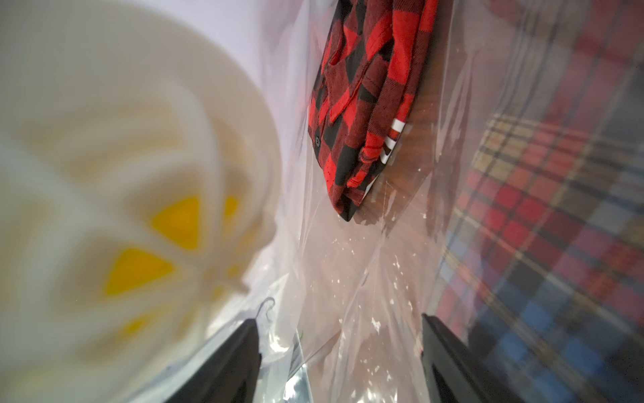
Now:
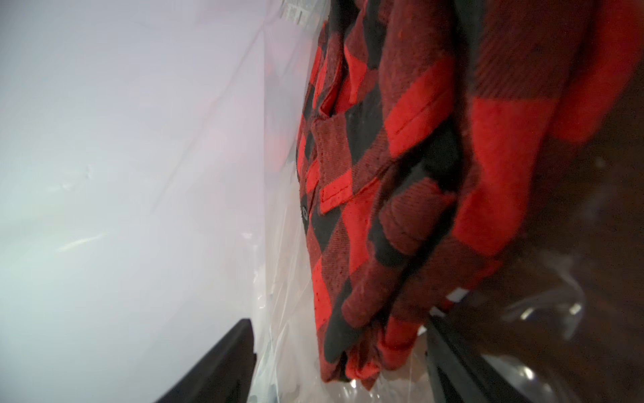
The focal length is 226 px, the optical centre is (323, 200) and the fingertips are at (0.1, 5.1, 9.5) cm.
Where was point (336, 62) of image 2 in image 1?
[338, 37]
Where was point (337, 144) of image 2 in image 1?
[340, 77]
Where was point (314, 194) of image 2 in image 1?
[324, 120]
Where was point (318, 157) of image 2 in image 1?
[328, 92]
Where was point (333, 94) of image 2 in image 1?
[336, 55]
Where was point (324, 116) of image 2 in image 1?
[332, 65]
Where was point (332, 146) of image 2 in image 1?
[337, 80]
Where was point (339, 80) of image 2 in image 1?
[340, 47]
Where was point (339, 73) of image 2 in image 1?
[340, 42]
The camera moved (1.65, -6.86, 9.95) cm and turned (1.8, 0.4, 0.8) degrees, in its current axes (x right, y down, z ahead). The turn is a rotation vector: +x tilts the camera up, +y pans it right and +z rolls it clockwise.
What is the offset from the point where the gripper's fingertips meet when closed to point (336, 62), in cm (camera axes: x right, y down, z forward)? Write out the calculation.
Same point in image 1: (338, 37)
Lens distortion: small, but non-square pixels can throw off triangulation
Depth ≈ 14.8 cm
Right of the camera ≈ 0.8 cm
Down from the camera ≈ -8.4 cm
Offset = (right, down, depth) − fingertips = (0.8, -8.4, 14.8) − (0.1, 5.1, 9.5) = (0.7, -13.5, 5.3) cm
Would the fingertips close on that exact spot? no
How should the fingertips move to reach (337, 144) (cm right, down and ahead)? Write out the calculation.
Same point in image 1: (340, 77)
Lens distortion: small, but non-square pixels can throw off triangulation
Depth ≈ 12.5 cm
Right of the camera ≈ 0.8 cm
Down from the camera ≈ -2.9 cm
Offset = (right, down, depth) − fingertips = (0.8, -2.9, 12.5) − (0.1, 5.1, 9.5) = (0.7, -8.0, 3.0) cm
Would the fingertips close on that exact spot? no
